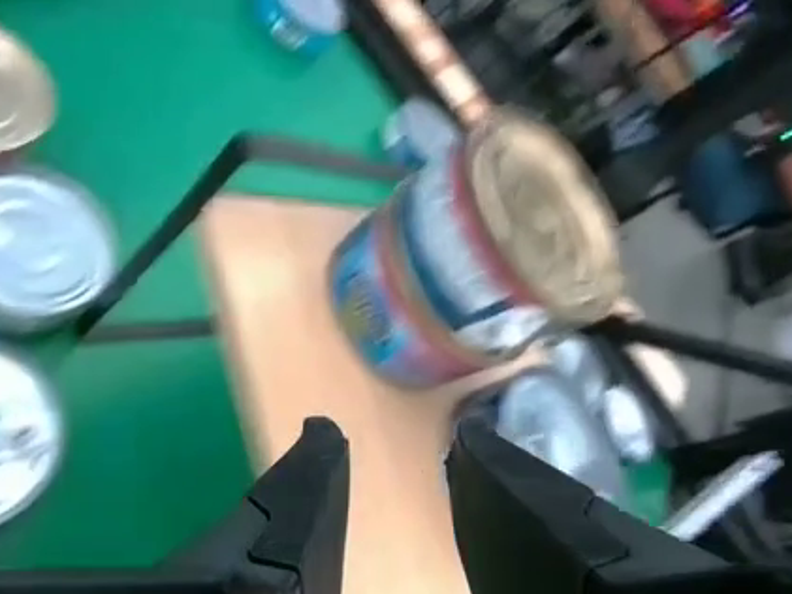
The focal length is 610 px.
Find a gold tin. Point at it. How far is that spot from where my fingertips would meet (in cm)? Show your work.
Where the fingertips would meet: at (395, 450), depth ≈ 11.0 cm
Gold tin: at (535, 190), depth ≈ 22.5 cm
Ahead = object depth - fingertip depth = 22.5 - 11.0 = 11.5 cm
Right of the fingertips ≈ 6.3 cm
Down from the fingertips ≈ -7.6 cm
Distance = √(ahead² + right² + down²) = √(11.5² + 6.3² + (-7.6)²) = 15.2 cm
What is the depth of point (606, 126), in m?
0.60
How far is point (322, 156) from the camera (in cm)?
23.3
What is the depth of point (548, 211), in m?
0.23
